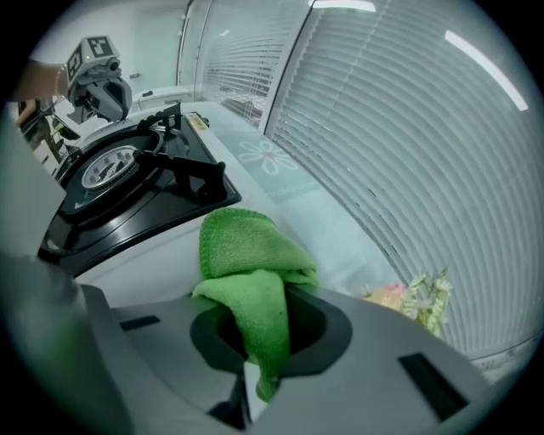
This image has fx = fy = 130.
How do the point at (318,204) and the green cloth at (246,255) compare, which is closer to the camera? Answer: Between the point at (318,204) and the green cloth at (246,255), the one more in the foreground is the green cloth at (246,255).
Estimate the true distance between the black pan support at (201,170) and the green cloth at (246,255). Give it in millimetres. Answer: distance from the black pan support at (201,170) to the green cloth at (246,255) is roughly 68 millimeters
Which object, the point at (257,209) or the black pan support at (201,170), has more distance to the camera? Answer: Between the point at (257,209) and the black pan support at (201,170), the more distant from the lens is the point at (257,209).
